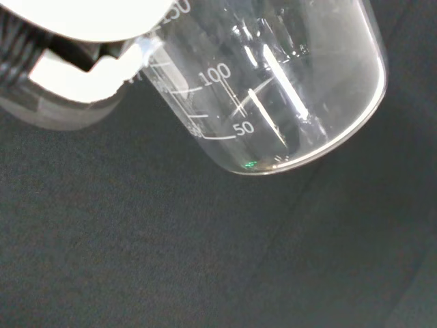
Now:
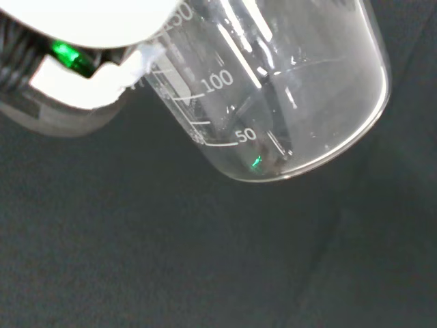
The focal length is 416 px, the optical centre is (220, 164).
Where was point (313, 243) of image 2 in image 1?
[304, 173]
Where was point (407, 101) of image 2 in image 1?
[406, 30]
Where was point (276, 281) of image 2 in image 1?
[269, 207]
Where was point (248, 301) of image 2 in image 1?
[243, 226]
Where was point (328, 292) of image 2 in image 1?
[313, 214]
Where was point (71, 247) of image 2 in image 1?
[80, 187]
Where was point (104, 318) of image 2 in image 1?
[114, 247]
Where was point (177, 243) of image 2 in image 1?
[180, 179]
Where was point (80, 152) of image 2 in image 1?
hidden
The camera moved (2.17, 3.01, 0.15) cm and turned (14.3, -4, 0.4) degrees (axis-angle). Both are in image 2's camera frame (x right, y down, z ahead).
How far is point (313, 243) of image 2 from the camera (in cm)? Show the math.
Match in image 1: (304, 173)
Lens distortion: small
With the camera's turn undone = (304, 173) rotated by (-14.3, 4, -0.4) degrees = (339, 280)
Shift in y = 280 - 243 = 37 px
Pixels from centre = 280 - 164 = 116 px
Depth = (focal length * move down - pixels from centre * move ahead) / shift = (416 * 3.01 - 116 * 0.15) / 37 = (1252.16 - 17.4) / 37 = 1234.76 / 37 = 33.4 cm
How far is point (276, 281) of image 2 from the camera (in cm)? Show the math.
Match in image 1: (269, 207)
Lens distortion: small
With the camera's turn undone = (269, 207) rotated by (-14.3, 4, -0.4) degrees = (303, 318)
Shift in y = 318 - 281 = 37 px
Pixels from centre = 318 - 164 = 154 px
Depth = (focal length * move down - pixels from centre * move ahead) / shift = (416 * 3.01 - 154 * 0.15) / 37 = (1252.16 - 23.1) / 37 = 1229.06 / 37 = 33.2 cm
